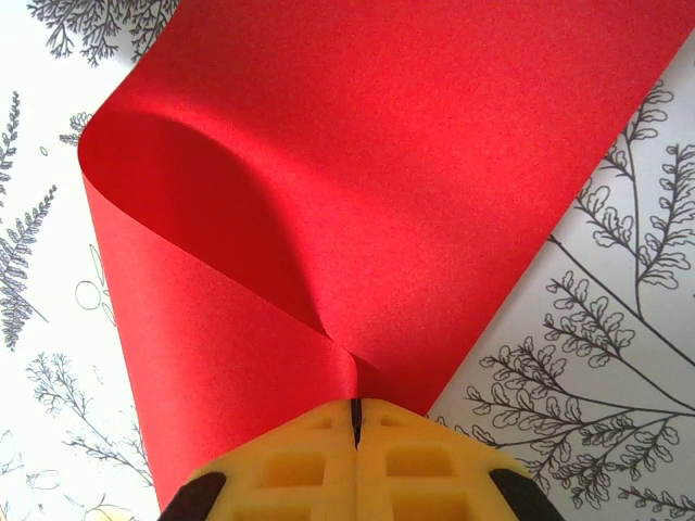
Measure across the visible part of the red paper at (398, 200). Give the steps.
Actual span ≈ 10.7 cm
Edges: (105, 267), (602, 154)
Span in pixels = √((602 − 105)² + (267 − 154)²) = 510 px
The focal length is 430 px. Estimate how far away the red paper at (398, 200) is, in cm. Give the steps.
Depth = focal length × actual span / span in pixels = 430 × 10.7 / 510 = 9.0 cm
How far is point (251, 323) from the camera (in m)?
0.092
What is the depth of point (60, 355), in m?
0.116
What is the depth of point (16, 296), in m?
0.119
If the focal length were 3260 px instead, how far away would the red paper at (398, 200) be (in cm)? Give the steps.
Depth = focal length × actual span / span in pixels = 3260 × 10.7 / 510 = 68.4 cm
